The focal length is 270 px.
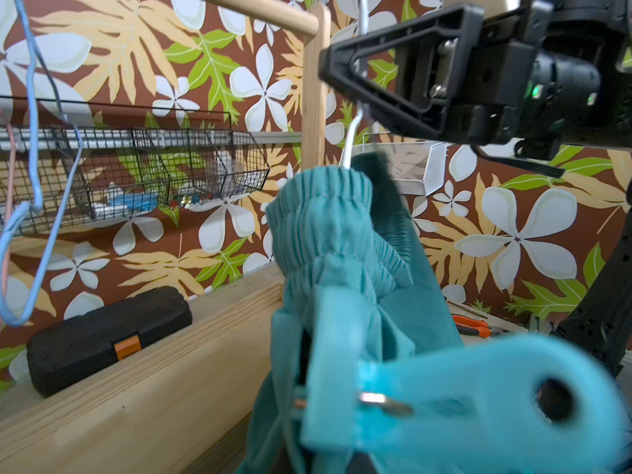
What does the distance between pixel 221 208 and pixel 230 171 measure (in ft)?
0.346

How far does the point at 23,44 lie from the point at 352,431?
2.153ft

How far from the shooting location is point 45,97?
0.445 metres

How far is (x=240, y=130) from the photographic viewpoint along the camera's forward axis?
0.734 metres

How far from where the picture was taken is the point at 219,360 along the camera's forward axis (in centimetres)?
52.7

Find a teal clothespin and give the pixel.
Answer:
(458, 394)

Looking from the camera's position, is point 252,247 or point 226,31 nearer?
point 226,31

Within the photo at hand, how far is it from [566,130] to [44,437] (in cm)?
70.8

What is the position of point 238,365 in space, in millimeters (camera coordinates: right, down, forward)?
(-148, 230, 518)

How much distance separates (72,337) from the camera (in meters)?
0.491

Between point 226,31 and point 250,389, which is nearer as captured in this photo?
point 250,389

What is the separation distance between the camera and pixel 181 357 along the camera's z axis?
1.737 ft

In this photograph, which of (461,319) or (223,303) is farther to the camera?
(223,303)

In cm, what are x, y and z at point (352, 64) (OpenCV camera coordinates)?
(2.0, -9.0, 14.7)

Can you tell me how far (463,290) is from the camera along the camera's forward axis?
776 mm

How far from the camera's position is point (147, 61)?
21.10 inches

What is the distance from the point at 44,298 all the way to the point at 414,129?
27.13 inches

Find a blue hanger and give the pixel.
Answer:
(32, 71)

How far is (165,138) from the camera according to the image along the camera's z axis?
570 millimetres
